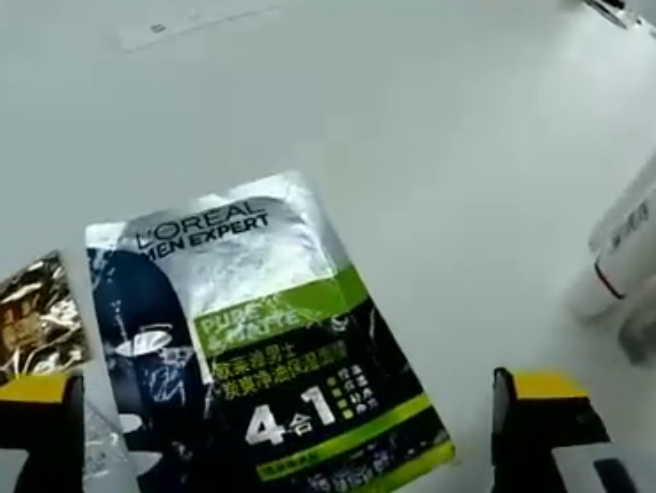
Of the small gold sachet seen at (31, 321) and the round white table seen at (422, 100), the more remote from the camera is the round white table.
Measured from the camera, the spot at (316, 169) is 20.7 cm away.
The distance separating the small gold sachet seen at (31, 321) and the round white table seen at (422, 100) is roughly 28.6 cm.
